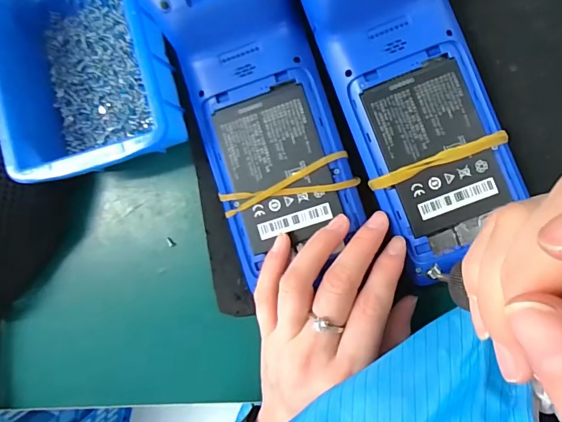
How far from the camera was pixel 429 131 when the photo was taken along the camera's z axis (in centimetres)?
22.0

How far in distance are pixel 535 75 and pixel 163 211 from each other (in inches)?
10.07

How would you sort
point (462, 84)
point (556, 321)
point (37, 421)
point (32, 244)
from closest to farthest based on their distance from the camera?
1. point (556, 321)
2. point (462, 84)
3. point (32, 244)
4. point (37, 421)

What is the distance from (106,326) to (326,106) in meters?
0.211

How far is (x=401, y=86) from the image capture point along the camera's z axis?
0.725ft

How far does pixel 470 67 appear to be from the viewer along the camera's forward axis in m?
0.218

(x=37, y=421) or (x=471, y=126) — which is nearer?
(x=471, y=126)

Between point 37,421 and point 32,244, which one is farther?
point 37,421

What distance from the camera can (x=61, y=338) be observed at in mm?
305

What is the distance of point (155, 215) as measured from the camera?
0.288 m

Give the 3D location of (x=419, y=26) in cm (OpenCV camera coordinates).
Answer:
(8.0, -10.6, 21.6)

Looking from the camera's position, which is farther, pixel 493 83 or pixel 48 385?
pixel 48 385

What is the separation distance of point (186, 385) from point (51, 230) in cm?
14.0

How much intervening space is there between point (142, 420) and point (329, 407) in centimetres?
103.2

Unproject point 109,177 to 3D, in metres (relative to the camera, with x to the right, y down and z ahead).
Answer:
(-0.118, -0.025, 0.291)

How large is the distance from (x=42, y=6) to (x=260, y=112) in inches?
7.25

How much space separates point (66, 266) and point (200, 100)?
159 millimetres

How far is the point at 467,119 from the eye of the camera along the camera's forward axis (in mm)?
216

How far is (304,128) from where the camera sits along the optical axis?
235 millimetres

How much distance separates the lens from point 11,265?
28.7 centimetres

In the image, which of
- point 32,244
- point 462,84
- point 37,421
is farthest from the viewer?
point 37,421

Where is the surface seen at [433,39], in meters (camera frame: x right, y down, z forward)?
(0.087, -0.099, 0.215)

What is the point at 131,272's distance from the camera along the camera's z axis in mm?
293
